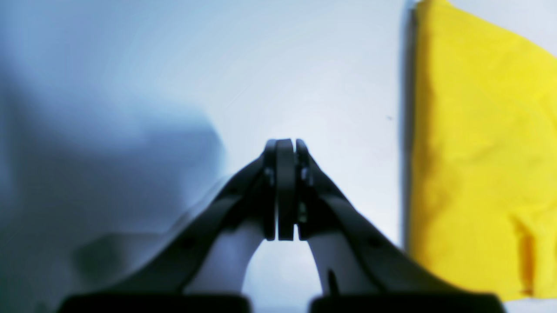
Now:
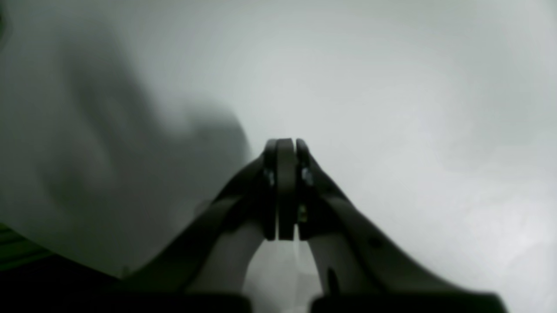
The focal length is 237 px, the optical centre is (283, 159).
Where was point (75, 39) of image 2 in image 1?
out of view
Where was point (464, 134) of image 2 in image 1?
hidden
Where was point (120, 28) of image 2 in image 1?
out of view
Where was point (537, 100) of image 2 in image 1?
hidden
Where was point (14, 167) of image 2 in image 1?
out of view
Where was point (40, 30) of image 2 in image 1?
out of view
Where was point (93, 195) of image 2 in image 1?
out of view
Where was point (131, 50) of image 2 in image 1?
out of view
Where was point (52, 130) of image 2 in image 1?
out of view
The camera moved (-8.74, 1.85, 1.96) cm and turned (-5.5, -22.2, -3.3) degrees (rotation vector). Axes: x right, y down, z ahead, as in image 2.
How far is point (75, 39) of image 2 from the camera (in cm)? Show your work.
Match in image 1: out of view, so can't triangulate
Depth by eye: about 20.3 cm
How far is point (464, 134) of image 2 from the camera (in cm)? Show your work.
Match in image 1: hidden, so can't triangulate
Depth by eye: about 15.8 cm
